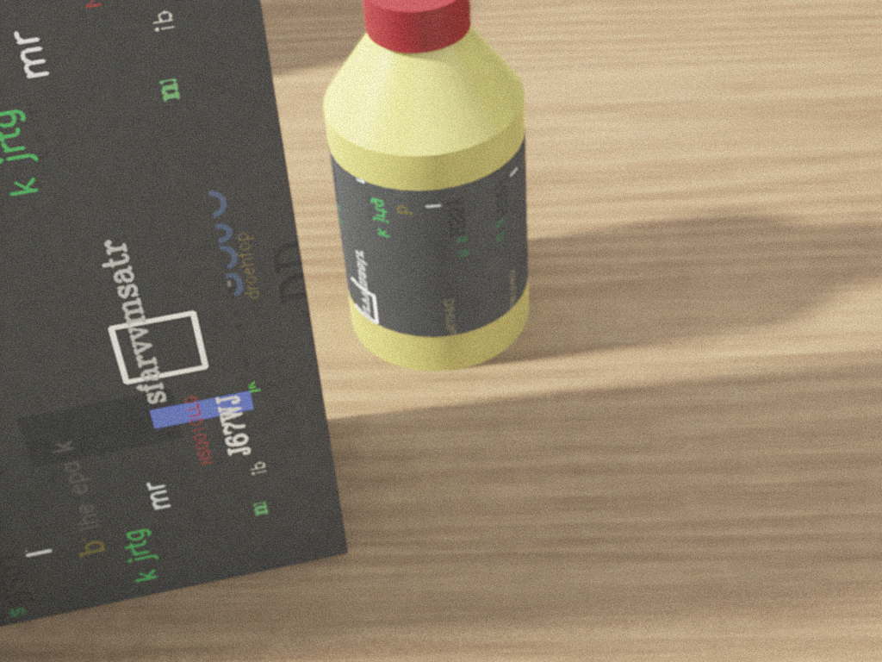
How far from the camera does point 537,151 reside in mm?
544

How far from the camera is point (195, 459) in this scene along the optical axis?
368 mm

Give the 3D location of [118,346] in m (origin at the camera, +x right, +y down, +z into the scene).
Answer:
(-0.076, 0.004, 0.338)

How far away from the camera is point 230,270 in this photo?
13.00 inches

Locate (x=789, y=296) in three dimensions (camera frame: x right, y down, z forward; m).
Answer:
(0.116, -0.012, 0.476)

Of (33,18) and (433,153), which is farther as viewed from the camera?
(433,153)

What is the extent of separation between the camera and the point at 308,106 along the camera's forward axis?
576 mm

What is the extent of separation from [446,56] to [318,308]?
11.8 centimetres

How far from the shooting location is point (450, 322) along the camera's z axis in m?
0.45

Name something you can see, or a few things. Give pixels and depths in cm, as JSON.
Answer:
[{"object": "bottle", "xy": [430, 187], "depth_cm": 41.0}]

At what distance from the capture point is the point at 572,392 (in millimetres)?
449

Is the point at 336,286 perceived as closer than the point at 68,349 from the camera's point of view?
No

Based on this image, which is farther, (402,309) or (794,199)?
(794,199)

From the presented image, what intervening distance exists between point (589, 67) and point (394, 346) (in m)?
0.19

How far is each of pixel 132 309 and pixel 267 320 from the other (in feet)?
0.10

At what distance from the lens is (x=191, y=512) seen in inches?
14.99

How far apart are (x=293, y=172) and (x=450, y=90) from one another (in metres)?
0.15

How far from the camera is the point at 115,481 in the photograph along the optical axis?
1.204 ft
